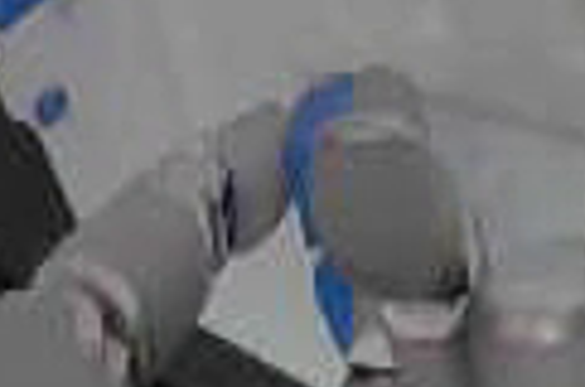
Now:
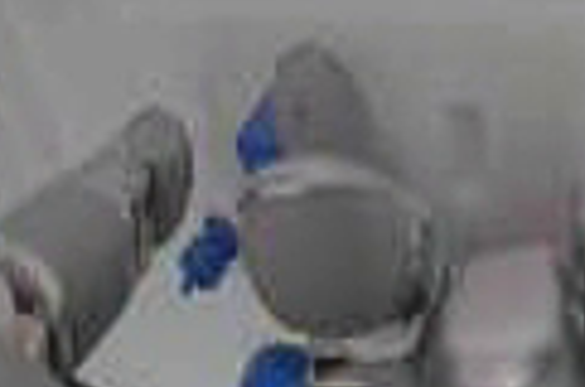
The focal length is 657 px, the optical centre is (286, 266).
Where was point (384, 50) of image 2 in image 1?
out of view
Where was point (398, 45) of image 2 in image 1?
out of view
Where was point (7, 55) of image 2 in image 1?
out of view
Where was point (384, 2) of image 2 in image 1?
out of view
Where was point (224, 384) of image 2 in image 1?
[292, 275]
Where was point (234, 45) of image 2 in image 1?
out of view
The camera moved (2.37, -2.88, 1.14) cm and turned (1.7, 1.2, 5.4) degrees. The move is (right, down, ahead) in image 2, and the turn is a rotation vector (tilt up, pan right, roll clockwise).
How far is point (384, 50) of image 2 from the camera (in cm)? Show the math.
Same point in image 1: out of view, so can't triangulate
Depth ≈ 12.0 cm
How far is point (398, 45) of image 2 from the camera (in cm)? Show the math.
Same point in image 1: out of view, so can't triangulate
Depth ≈ 11.7 cm
